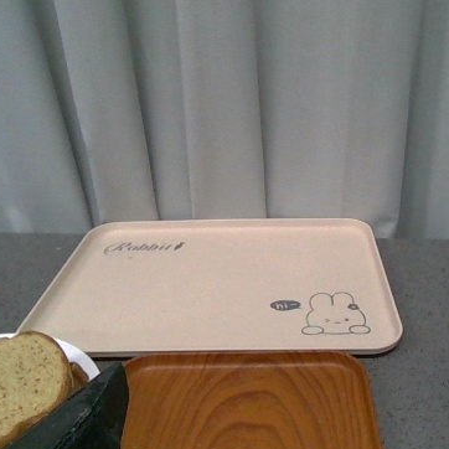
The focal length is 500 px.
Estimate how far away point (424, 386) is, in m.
0.42
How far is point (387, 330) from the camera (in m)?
0.49
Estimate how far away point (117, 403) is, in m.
0.09
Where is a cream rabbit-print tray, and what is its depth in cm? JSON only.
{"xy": [243, 283], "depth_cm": 56.3}
